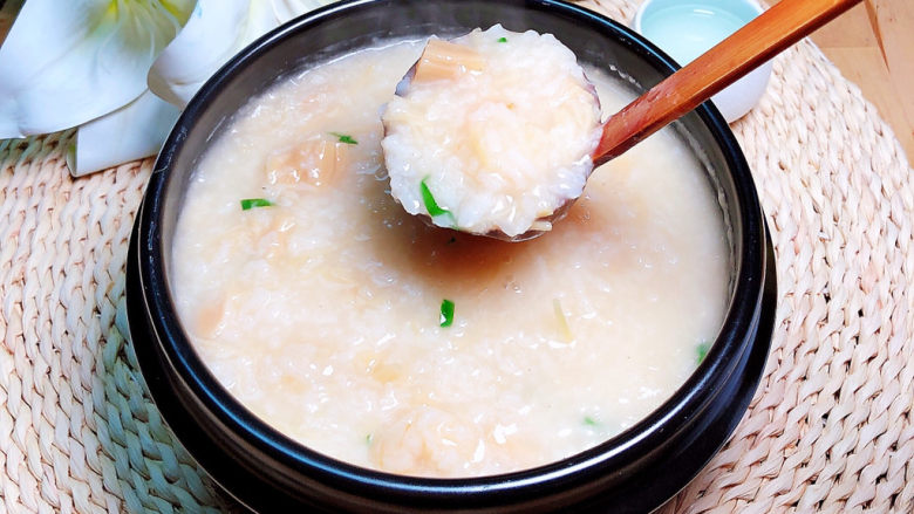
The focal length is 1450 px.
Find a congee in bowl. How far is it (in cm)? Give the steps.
Position in the image: (438, 295)
Endpoints: (176, 244), (715, 333)
Size in pixels = √((715 − 176)² + (333 − 244)²) = 546 px
True size ≈ 16.0 cm
Distance from the camera = focal length × true size ÷ size in pixels = 1450 × 16.0 ÷ 546 = 42.5 cm
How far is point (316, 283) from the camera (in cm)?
42.4
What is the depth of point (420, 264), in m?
0.431
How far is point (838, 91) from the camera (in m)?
0.529
